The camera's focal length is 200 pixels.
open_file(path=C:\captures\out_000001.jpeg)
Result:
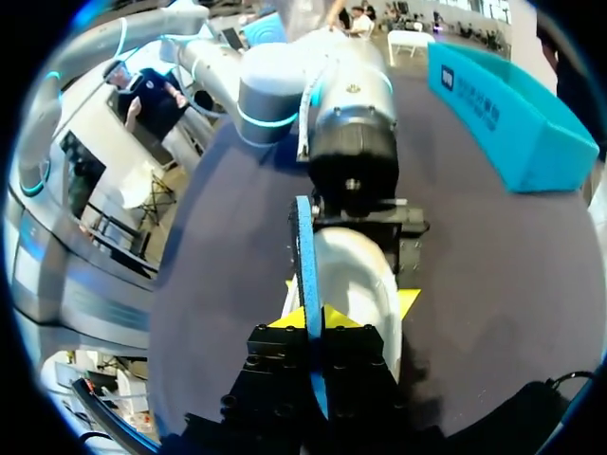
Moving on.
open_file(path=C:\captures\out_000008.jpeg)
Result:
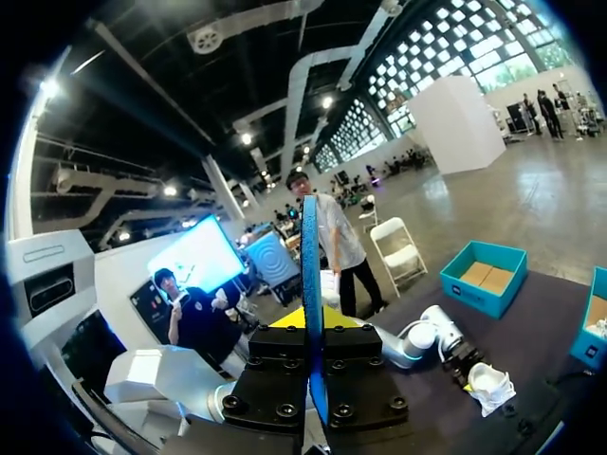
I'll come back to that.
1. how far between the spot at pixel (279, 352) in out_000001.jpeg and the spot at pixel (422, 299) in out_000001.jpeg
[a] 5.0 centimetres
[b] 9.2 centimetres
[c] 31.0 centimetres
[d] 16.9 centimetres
[d] 16.9 centimetres
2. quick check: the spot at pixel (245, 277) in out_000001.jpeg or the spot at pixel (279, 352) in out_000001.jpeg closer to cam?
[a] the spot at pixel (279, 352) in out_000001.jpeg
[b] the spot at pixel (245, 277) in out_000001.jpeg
[a] the spot at pixel (279, 352) in out_000001.jpeg
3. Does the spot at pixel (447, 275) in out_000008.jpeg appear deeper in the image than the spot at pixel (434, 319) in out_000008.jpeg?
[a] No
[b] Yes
[b] Yes
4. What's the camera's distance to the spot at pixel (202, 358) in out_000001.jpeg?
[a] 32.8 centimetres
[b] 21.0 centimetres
[b] 21.0 centimetres
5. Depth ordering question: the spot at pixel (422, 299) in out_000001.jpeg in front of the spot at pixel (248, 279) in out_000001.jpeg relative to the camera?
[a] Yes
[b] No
[a] Yes
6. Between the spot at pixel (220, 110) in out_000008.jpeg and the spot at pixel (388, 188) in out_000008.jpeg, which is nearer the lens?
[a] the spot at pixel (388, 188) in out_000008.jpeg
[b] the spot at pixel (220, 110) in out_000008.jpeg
[b] the spot at pixel (220, 110) in out_000008.jpeg
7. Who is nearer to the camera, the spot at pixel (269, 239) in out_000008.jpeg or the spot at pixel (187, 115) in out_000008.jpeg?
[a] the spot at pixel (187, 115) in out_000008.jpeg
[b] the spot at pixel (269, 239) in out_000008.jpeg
[b] the spot at pixel (269, 239) in out_000008.jpeg
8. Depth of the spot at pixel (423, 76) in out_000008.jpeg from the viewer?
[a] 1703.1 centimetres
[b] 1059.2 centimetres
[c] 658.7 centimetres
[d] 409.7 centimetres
[d] 409.7 centimetres
